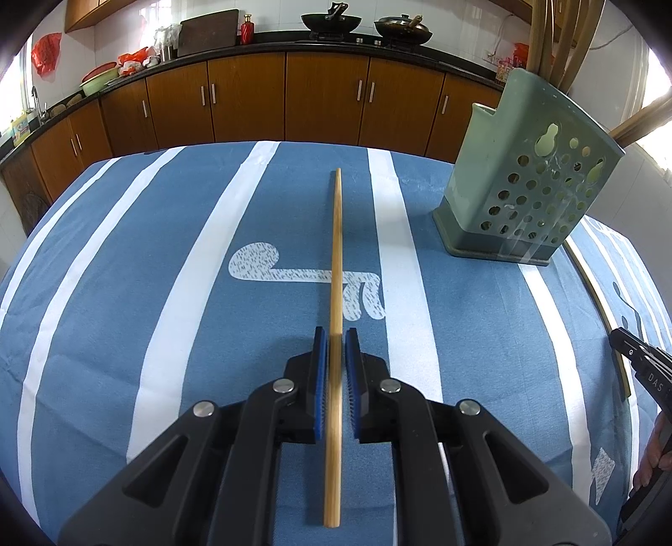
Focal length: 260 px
I need to know which is nearer the camera, pixel (283, 188) or the wooden chopstick near (336, 261). Answer: The wooden chopstick near (336, 261).
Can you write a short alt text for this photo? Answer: A robot gripper reaches over a blue and white striped tablecloth in a kitchen with wooden cabinets.
Checking: how far is the green perforated utensil holder near (525, 181) from my camera right now? No need to be exact. Answer: 128 mm.
What distance separates the wooden chopstick near (336, 261) from the green perforated utensil holder near (525, 181)? No need to be exact. Answer: 141 mm.
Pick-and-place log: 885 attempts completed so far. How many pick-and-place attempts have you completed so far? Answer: I have completed 885 attempts so far.
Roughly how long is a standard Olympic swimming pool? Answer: A standard Olympic swimming pool is 50 metres long.
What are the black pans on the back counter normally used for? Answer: Cooking food
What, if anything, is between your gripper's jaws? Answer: A long, thin wooden stick is between your jaws.
